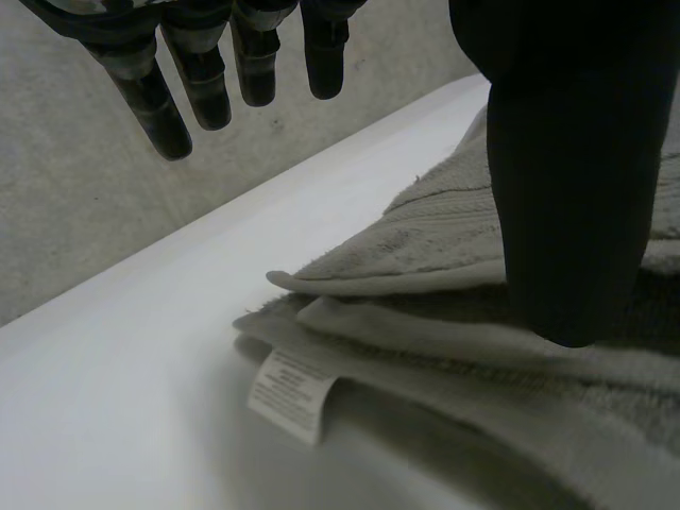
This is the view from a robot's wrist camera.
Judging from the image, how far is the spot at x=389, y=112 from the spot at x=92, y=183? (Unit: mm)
That's roughly 532 mm.
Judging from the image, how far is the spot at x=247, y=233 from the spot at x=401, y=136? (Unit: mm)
That's roughly 306 mm.
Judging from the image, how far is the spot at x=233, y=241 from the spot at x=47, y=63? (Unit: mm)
That's roughly 309 mm.
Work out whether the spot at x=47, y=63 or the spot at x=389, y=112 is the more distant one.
That would be the spot at x=389, y=112.
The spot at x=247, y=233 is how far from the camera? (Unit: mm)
525 mm from the camera.
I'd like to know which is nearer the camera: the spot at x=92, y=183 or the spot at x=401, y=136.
I'd say the spot at x=92, y=183.
